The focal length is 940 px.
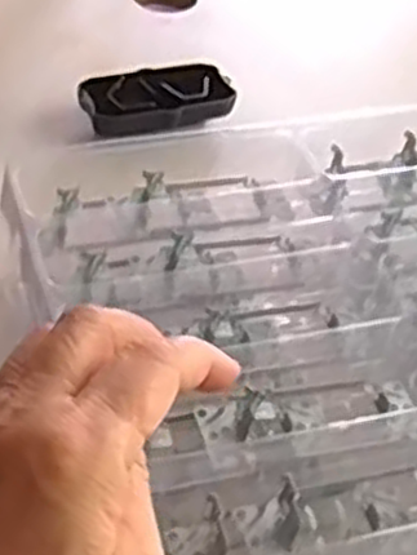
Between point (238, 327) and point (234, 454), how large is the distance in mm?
73

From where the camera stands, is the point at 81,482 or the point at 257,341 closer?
the point at 81,482

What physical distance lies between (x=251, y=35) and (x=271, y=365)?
0.449 metres

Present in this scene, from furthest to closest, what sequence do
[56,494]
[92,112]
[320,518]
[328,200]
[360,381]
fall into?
[92,112] → [328,200] → [360,381] → [320,518] → [56,494]

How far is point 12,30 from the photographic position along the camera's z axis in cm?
76.5

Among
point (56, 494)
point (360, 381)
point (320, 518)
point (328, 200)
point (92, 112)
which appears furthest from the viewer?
point (92, 112)

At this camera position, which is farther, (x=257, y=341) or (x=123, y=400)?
(x=257, y=341)

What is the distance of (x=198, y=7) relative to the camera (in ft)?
2.756

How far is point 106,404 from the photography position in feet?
0.954

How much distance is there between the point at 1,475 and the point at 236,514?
140 millimetres

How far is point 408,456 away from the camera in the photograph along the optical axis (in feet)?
1.394

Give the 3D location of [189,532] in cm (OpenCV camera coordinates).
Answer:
(-0.8, 10.5, 38.5)

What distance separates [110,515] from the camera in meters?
0.274

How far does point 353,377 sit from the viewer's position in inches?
18.12

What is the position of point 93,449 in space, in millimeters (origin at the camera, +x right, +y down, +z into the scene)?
(-34, 51, 275)

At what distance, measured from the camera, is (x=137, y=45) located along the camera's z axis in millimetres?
783

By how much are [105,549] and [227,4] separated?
66.8 centimetres

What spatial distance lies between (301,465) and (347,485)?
0.022m

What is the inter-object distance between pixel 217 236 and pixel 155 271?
5.2 cm

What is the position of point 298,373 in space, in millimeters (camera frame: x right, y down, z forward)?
(43, 46, 454)

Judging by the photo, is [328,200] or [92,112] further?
[92,112]

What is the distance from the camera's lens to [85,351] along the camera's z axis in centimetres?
31.1

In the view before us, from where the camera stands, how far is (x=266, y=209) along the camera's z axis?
532mm
